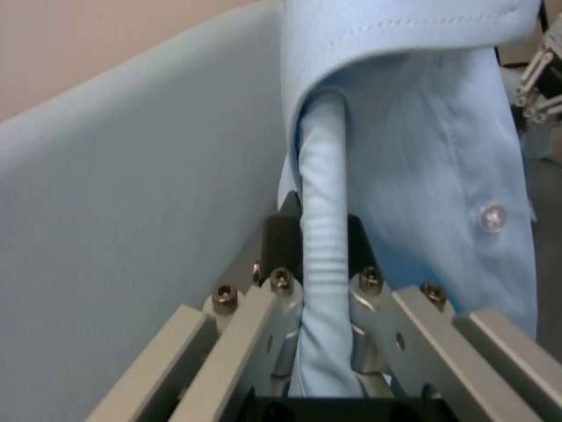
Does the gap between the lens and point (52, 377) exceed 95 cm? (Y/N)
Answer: N.
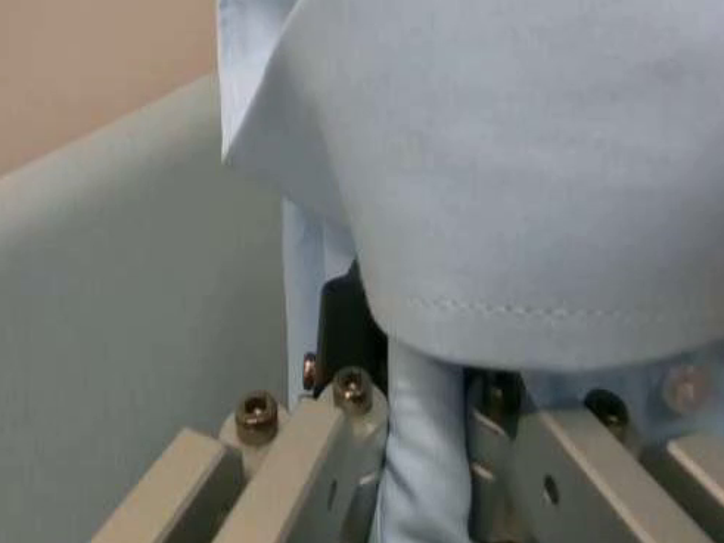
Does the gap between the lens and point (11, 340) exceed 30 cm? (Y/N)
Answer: Y.
